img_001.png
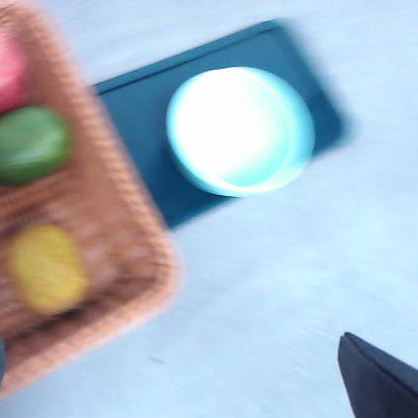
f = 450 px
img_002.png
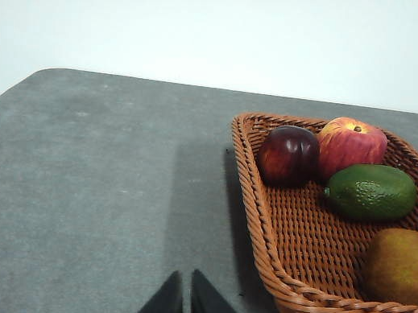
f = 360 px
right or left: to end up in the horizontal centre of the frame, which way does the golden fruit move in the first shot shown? right
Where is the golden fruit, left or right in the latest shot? right
